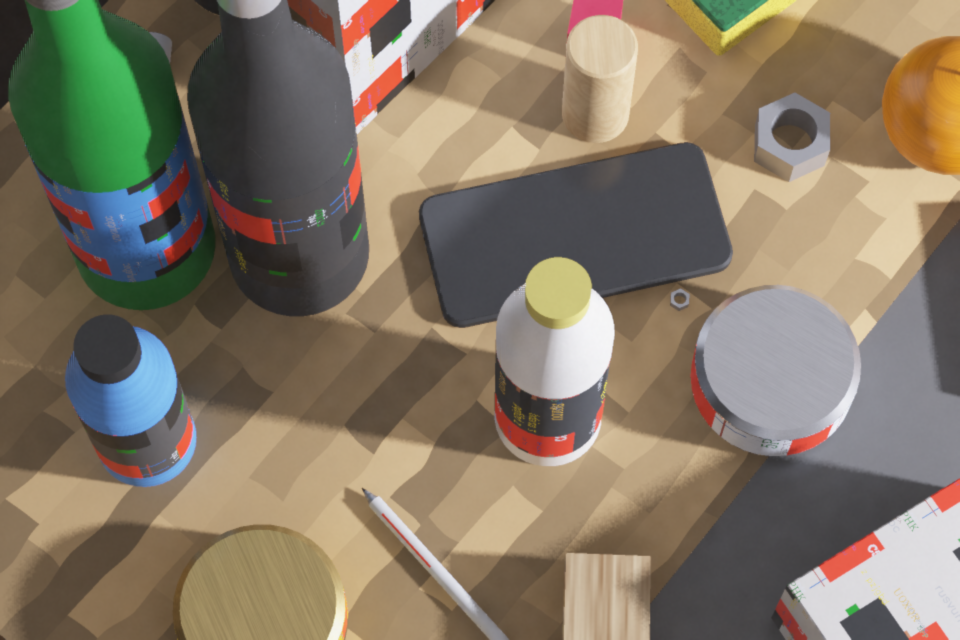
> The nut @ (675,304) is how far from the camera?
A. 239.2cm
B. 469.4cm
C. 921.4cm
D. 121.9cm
D.
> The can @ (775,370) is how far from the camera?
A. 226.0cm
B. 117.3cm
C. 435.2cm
B.
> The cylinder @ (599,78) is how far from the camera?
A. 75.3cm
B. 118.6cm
B.
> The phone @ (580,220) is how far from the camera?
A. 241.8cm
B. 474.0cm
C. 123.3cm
C.
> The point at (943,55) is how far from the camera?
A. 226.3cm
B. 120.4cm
B.
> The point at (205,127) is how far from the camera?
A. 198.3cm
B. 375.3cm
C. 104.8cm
C.
